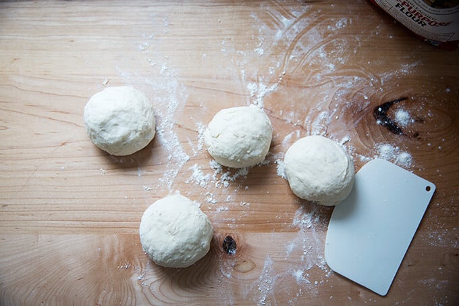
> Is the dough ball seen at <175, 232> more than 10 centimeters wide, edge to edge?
No.
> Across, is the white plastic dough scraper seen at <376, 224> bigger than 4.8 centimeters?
Yes.
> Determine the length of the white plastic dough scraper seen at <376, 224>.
close to 14.8 centimeters
